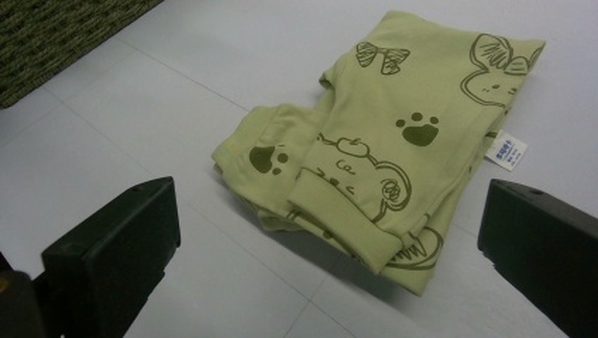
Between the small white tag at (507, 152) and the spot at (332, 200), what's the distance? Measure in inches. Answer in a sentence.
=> The small white tag at (507, 152) and the spot at (332, 200) are 5.5 inches apart.
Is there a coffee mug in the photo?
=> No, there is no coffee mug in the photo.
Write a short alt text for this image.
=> A folded light green garment with cartoon animal and paw prints lies on a pale surface in front of a dark gripper.
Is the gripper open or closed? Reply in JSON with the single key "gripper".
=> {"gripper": "open"}
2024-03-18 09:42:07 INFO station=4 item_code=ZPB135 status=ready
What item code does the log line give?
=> The log line gives the item code ZPB135.
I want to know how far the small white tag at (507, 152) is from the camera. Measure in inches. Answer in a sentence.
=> In this image, the depth of the small white tag at (507, 152) is roughly 8.5 inches.
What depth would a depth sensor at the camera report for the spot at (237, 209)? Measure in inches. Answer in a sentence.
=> Along the camera's viewing axis, the spot at (237, 209) is 8.7 inches out.
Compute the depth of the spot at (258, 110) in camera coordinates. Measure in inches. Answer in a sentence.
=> The spot at (258, 110) is at a depth of 9.1 inches.
